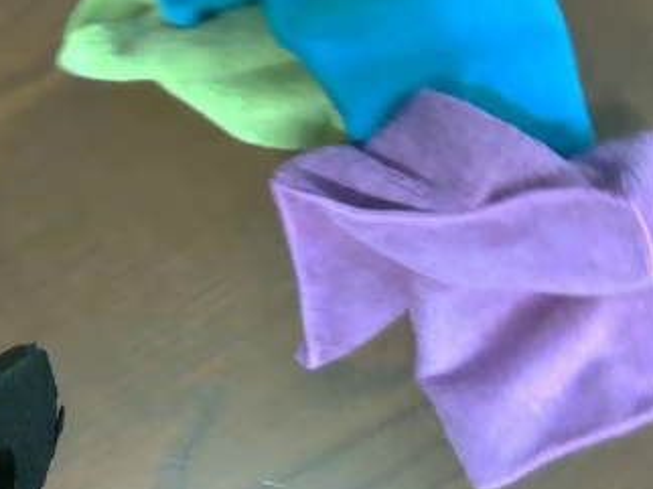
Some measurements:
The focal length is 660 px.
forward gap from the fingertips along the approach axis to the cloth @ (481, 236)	0.162 metres
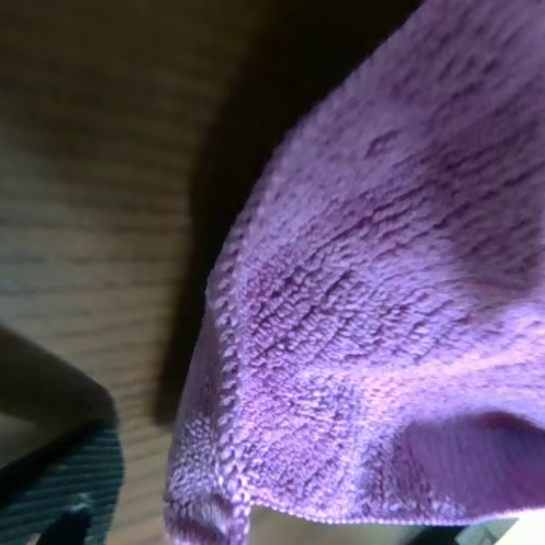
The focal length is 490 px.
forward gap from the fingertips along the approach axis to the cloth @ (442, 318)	0.021 metres
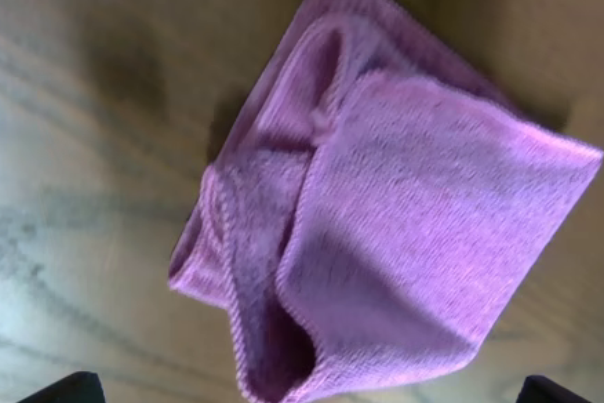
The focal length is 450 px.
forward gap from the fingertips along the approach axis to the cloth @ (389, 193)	0.087 metres
